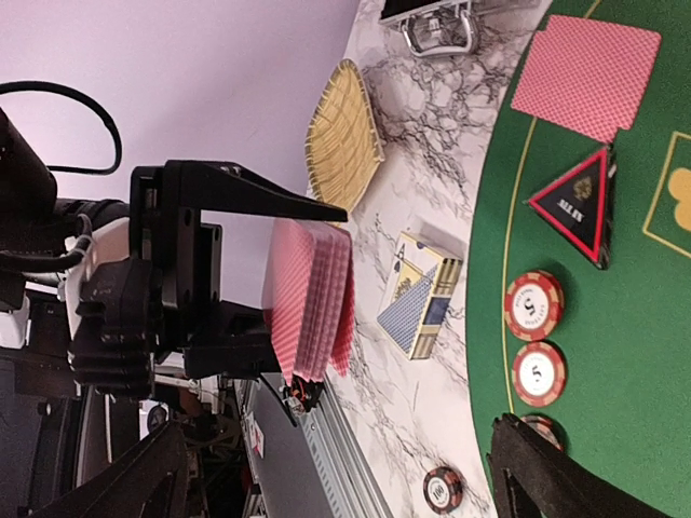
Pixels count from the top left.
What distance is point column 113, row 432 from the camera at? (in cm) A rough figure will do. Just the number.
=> 85
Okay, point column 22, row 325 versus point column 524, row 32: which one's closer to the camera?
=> point column 524, row 32
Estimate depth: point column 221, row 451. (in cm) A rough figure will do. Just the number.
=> 299
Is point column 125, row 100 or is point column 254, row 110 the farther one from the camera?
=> point column 254, row 110
